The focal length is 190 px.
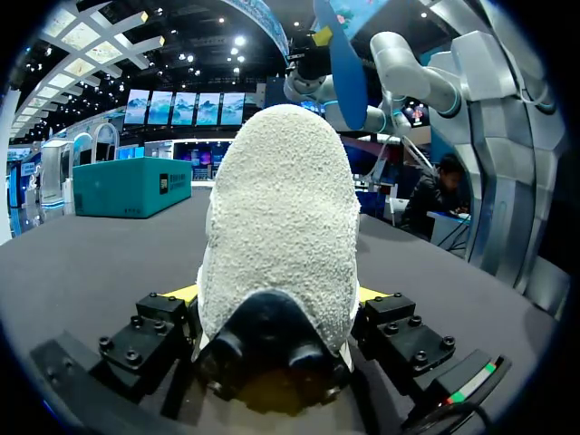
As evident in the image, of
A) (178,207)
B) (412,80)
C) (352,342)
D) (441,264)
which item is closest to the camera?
(352,342)

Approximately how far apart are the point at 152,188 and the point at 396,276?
1.662 ft

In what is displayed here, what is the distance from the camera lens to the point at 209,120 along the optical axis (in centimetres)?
483.1

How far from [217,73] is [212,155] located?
2.653 m

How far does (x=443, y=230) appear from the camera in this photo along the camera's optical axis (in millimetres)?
833

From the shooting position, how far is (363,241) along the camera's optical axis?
0.322m

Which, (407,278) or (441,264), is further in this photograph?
(441,264)

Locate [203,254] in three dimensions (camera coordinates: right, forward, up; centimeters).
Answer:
(-10.5, 23.2, -4.8)

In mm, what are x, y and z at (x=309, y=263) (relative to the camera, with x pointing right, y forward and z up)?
(7, 55, -14)

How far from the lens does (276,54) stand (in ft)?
13.577

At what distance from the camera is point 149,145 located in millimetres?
4413

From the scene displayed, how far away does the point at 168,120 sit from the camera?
442.0cm

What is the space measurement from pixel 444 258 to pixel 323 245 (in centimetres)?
33.1

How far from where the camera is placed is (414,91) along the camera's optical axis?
1.086 feet

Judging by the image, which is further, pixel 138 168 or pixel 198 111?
pixel 198 111

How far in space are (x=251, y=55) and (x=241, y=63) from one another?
1.587 feet

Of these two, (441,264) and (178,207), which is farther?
(178,207)

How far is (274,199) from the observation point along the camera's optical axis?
0.057 m

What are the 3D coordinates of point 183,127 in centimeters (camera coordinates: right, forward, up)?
(-294.9, 464.8, 263.9)

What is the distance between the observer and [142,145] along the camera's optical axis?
170.57 inches

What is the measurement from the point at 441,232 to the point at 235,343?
1.246 m

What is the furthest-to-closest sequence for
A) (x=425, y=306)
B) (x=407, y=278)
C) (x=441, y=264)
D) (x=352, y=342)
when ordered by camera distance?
(x=441, y=264)
(x=407, y=278)
(x=425, y=306)
(x=352, y=342)

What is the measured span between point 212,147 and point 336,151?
19.128 feet
